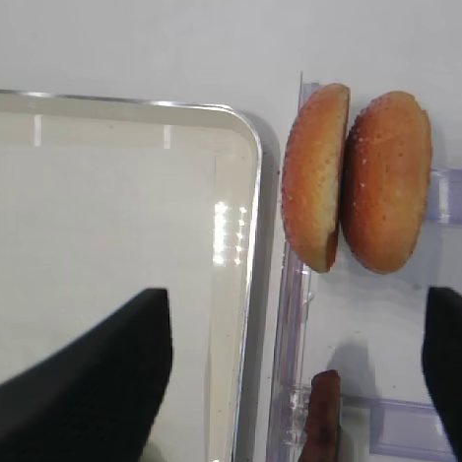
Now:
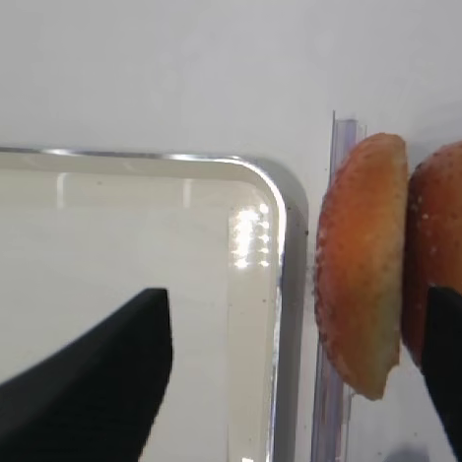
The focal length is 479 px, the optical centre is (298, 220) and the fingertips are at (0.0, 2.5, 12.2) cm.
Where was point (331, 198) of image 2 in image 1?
[294, 125]
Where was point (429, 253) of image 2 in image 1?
[361, 164]
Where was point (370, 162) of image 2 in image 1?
[323, 97]
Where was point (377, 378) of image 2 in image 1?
[321, 241]
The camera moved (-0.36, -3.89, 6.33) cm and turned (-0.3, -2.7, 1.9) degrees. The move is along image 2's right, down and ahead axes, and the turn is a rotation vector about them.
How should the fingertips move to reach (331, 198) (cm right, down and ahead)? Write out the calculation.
Match in image 1: (294, 125)
Lens distortion: small
With the camera's turn undone = (294, 125) rotated by (0.3, 2.7, -1.9) degrees = (313, 122)
Parallax in y = 122 - 198 = -76 px
Pixels from centre = 122 - 220 = -98 px
Depth = (focal length * move down - pixels from centre * move ahead) / parallax = (479 * (-3.89) - (-98) * 6.33) / (-76) = (-1863.31 - (-620.34)) / (-76) = -1242.97 / (-76) = 16.4 cm
Right of the camera = (x - centre x) * depth / focal length = (331 - 298) * 16.4 / 479 = 1.1 cm
Down from the camera = (y - centre y) * depth / focal length = (198 - 220) * 16.4 / 479 = -0.8 cm
From the fingertips = (right, down, depth) - fingertips = (1.1, -0.8, 16.4) - (0.0, 2.5, 12.2) = (1.1, -3.3, 4.2) cm
Between the fingers? no
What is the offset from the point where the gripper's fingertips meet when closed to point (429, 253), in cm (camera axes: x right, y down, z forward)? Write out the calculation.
Match in image 1: (361, 164)
Lens distortion: small
With the camera's turn undone = (361, 164) rotated by (0.3, 2.7, -1.9) degrees = (382, 159)
Parallax in y = 159 - 253 = -94 px
Pixels from centre = 159 - 220 = -61 px
Depth = (focal length * move down - pixels from centre * move ahead) / parallax = (479 * (-3.89) - (-61) * 6.33) / (-94) = (-1863.31 - (-386.13)) / (-94) = -1477.18 / (-94) = 15.7 cm
Right of the camera = (x - centre x) * depth / focal length = (429 - 298) * 15.7 / 479 = 4.3 cm
Down from the camera = (y - centre y) * depth / focal length = (253 - 220) * 15.7 / 479 = 1.1 cm
From the fingertips = (right, down, depth) - fingertips = (4.3, 1.1, 15.7) - (0.0, 2.5, 12.2) = (4.3, -1.4, 3.5) cm
Between the fingers? no
